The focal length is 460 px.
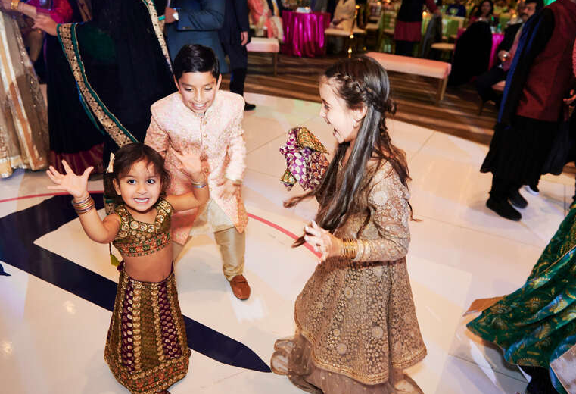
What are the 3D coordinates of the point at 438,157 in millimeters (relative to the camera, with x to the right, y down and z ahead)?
(1450, -375, 4454)

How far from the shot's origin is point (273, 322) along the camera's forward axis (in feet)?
7.29

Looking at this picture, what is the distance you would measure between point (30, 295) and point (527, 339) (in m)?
2.29

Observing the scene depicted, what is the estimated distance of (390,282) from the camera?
151 cm

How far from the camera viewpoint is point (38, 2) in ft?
10.6

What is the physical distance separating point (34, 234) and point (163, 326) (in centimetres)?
154

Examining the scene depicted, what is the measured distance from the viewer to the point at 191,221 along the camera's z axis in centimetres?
216

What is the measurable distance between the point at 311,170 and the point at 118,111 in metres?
0.96

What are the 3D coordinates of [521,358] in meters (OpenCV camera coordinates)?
(0.96, 0.66, 1.88)

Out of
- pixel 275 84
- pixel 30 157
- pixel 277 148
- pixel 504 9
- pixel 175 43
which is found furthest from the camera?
pixel 504 9

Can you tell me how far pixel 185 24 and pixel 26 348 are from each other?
153cm

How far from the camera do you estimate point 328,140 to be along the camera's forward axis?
4.25m

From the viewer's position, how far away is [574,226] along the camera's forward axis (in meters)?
1.93

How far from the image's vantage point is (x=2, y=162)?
11.3ft

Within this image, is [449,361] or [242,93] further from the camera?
[242,93]

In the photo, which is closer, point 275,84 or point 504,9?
point 275,84

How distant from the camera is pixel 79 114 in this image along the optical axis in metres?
3.20

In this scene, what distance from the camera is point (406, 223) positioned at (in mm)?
1365

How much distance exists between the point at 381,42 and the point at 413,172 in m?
6.89

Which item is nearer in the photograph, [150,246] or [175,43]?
[150,246]

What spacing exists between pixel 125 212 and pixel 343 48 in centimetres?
899

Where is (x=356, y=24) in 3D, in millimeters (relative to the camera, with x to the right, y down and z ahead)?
(1410, -3559, 9647)

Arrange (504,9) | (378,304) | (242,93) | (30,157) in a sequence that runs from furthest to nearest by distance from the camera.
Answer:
(504,9) → (242,93) → (30,157) → (378,304)
